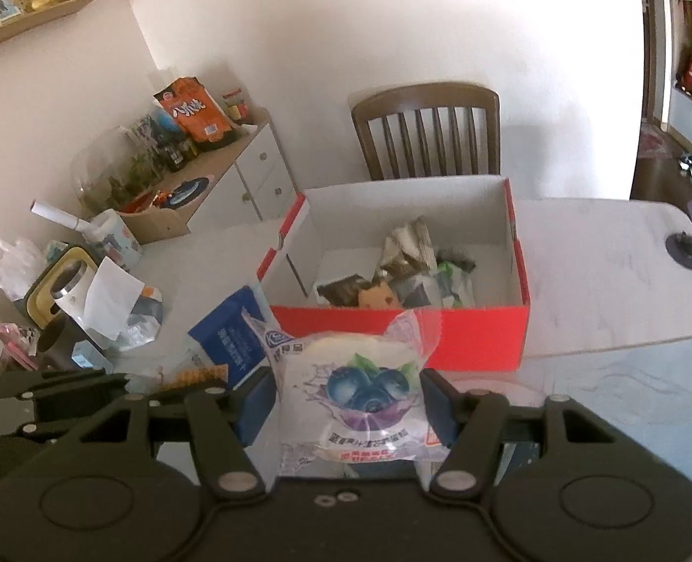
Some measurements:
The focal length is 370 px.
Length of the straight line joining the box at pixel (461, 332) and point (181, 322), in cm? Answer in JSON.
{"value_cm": 43.3}

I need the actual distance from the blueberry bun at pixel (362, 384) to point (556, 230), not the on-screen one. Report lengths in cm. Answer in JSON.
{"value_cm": 47.6}

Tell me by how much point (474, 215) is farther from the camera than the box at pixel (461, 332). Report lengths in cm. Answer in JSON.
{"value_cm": 14.5}

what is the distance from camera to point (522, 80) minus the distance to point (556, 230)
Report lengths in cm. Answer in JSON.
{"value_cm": 44.6}

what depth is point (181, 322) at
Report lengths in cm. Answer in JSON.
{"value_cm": 54.9}

